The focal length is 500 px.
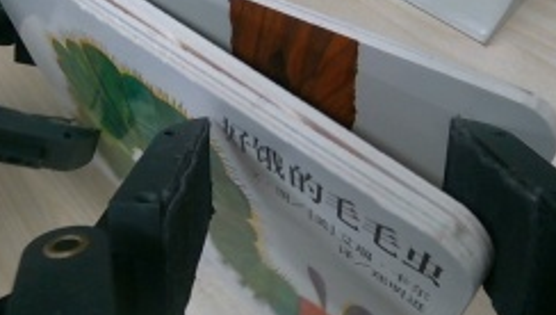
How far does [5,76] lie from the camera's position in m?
0.300

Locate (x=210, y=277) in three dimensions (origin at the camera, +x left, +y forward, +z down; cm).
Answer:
(2.9, 22.0, 5.2)

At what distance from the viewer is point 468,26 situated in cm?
21.9

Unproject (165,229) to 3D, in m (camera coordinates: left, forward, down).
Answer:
(0.016, 0.071, 0.010)

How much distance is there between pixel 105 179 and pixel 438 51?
17.4 cm

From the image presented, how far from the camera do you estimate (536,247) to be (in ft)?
0.234

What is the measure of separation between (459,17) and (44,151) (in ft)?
0.603

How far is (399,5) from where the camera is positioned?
0.234 metres

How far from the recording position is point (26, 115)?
0.180m

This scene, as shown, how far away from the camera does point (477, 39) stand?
21.6 cm

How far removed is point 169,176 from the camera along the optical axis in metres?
0.076

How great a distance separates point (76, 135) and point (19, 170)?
11.3 centimetres

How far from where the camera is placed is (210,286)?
0.721 feet

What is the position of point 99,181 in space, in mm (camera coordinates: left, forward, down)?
(91, 255, 12)

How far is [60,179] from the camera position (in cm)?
26.4
